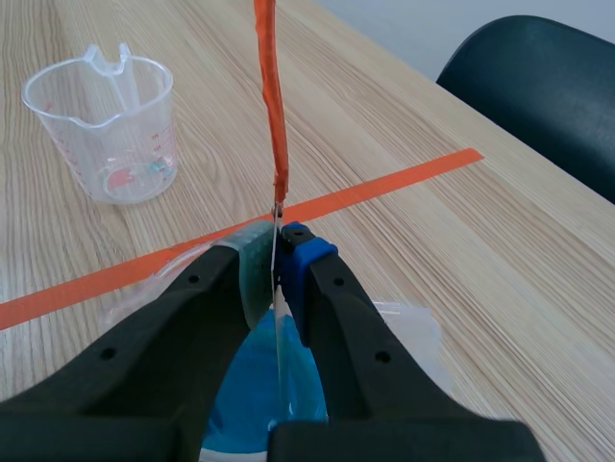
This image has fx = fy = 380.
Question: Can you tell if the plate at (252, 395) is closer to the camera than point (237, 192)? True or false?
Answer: True.

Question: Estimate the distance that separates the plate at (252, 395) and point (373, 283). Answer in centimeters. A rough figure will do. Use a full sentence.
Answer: As the crow flies, the plate at (252, 395) to point (373, 283) is 11 cm.

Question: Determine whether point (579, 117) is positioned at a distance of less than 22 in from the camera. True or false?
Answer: True.

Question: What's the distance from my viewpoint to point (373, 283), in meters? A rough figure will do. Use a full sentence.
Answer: Point (373, 283) sits 0.27 m from the camera.

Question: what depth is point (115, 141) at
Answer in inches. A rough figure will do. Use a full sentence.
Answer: The camera sees point (115, 141) at a depth of 9 in.

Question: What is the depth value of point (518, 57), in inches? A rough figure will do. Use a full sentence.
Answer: Point (518, 57) sits 18 in from the camera.

